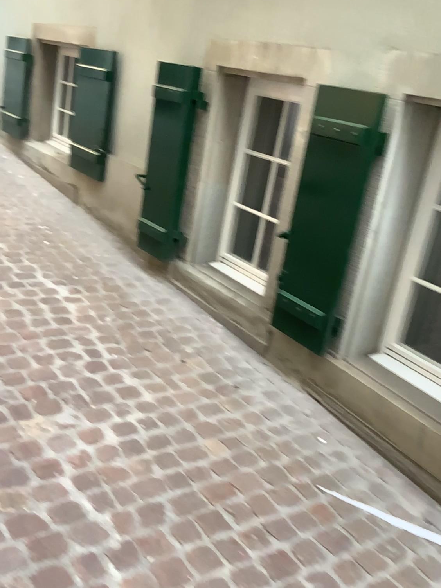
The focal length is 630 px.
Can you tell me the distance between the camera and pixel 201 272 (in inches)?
136

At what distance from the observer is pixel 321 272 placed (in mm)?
2518

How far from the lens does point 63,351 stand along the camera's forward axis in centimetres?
260

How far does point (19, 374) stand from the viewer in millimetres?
2364

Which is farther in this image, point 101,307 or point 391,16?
point 101,307

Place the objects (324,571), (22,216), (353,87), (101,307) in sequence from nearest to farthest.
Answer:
(324,571), (353,87), (101,307), (22,216)

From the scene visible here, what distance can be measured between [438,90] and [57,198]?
3189 mm

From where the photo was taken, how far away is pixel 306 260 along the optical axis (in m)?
2.55

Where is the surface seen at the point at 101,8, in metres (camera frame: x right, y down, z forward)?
(-0.82, -1.97, 4.31)

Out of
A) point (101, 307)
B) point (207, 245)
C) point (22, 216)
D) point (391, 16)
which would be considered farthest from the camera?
point (22, 216)

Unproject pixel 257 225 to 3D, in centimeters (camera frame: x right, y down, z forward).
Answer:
(20, -38, 347)

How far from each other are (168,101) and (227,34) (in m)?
0.46

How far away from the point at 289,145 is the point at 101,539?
2394 millimetres

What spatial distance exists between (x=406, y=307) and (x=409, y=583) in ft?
3.71

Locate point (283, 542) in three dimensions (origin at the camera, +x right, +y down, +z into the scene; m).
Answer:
(0.18, 0.72, 1.82)

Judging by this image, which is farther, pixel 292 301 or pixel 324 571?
pixel 292 301

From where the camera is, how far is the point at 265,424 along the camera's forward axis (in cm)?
240

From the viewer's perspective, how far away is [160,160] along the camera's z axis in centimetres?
341

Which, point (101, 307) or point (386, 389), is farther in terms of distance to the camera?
point (101, 307)

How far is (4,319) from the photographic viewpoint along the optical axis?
2760 mm

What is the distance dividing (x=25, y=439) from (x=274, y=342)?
4.13 feet

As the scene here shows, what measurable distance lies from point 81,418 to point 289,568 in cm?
88

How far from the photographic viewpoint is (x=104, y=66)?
4.09 meters
